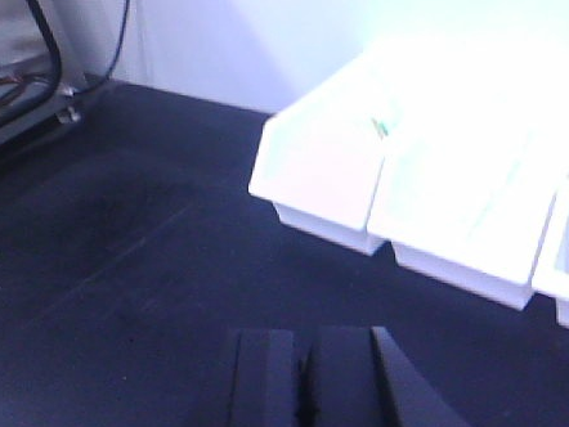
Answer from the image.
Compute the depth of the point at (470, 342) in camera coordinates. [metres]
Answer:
0.526
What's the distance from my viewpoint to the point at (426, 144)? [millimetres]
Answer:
604
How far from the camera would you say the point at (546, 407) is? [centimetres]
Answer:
46.3
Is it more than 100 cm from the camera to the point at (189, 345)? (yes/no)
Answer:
No.
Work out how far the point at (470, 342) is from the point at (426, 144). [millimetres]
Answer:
191
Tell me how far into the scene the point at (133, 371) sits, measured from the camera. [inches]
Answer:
23.0
